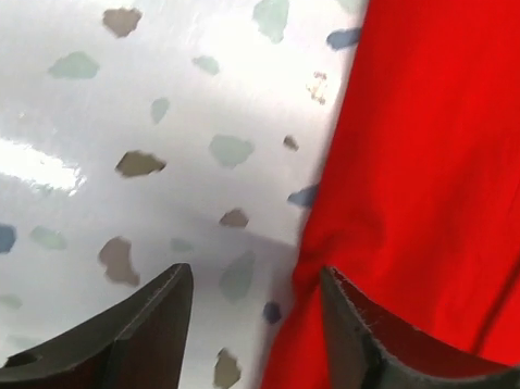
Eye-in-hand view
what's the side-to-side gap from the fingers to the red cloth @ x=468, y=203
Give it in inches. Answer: Right by 3.3 inches.
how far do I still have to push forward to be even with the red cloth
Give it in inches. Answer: Roughly 1.2 inches.
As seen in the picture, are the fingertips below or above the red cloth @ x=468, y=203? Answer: Below.
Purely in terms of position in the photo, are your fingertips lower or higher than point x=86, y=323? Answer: Higher.
